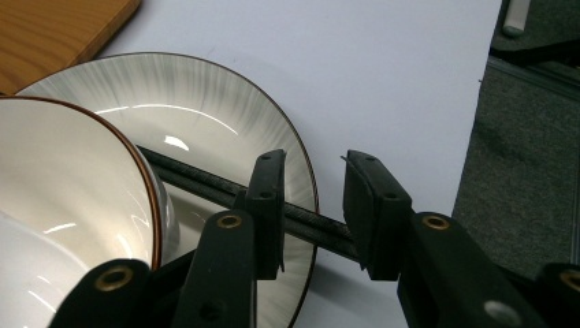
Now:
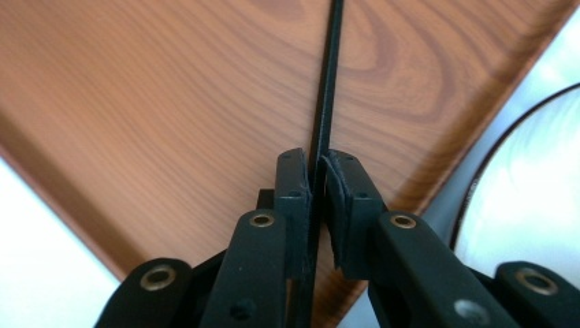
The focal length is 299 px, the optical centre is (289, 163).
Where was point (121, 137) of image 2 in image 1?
out of view
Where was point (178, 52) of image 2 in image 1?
out of view
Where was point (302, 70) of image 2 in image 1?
out of view
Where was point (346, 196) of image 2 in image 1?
on the gripper
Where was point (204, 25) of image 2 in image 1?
out of view
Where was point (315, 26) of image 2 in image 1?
out of view
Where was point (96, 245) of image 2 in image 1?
out of view
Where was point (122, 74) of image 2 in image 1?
out of view
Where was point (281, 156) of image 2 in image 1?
on the gripper
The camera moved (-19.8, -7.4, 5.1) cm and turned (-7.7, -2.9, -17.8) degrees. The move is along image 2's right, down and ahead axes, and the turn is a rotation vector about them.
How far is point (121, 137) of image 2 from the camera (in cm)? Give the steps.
In image 1: out of view, so can't triangulate
Estimated depth ~ 11.4 cm
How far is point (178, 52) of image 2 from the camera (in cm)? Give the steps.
In image 1: out of view, so can't triangulate
Estimated depth ~ 12.3 cm
